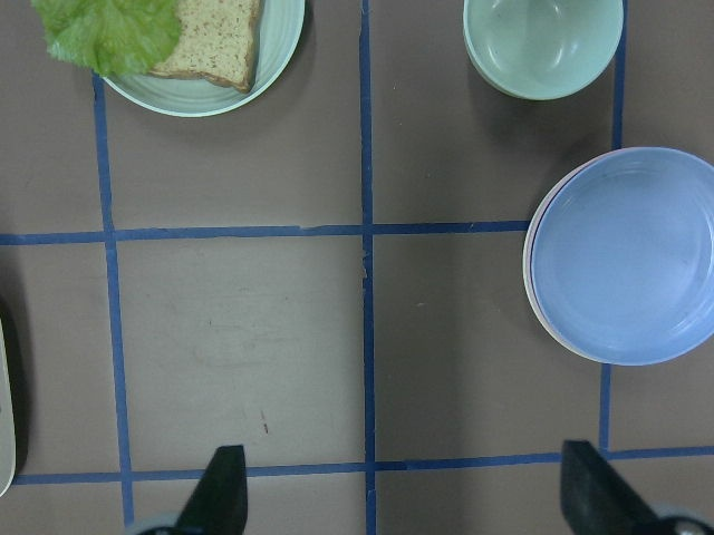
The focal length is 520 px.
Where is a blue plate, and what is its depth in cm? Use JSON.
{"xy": [623, 255], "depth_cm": 50.4}
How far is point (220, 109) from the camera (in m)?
0.456
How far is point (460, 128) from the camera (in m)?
0.490
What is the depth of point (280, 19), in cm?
45.8
